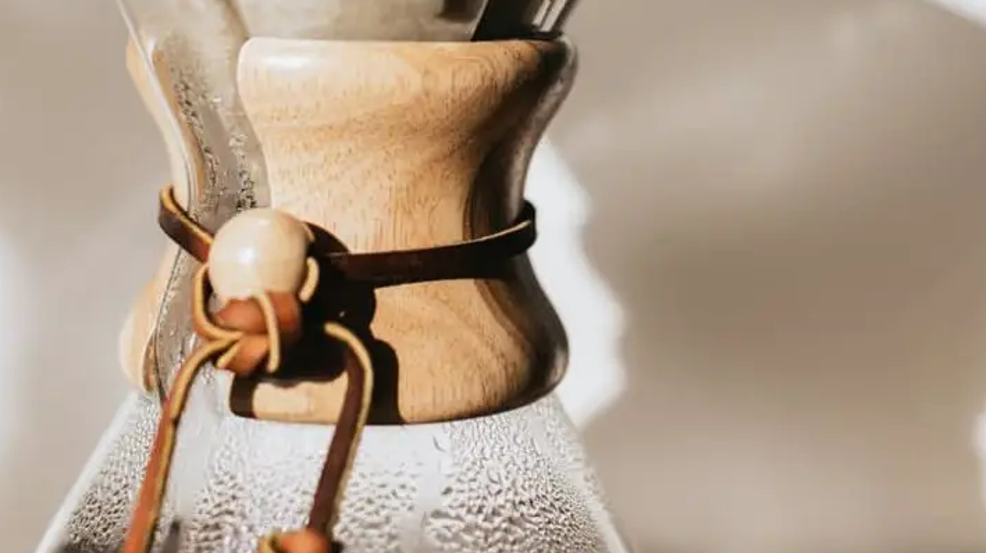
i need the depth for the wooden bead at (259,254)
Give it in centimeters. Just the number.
47.2
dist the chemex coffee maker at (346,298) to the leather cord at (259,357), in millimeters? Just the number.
24
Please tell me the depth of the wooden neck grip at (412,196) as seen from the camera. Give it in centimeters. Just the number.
49.4
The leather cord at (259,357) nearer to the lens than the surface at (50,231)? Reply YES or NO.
YES
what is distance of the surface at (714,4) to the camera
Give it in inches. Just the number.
28.1
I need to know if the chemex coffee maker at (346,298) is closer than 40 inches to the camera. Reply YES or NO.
YES
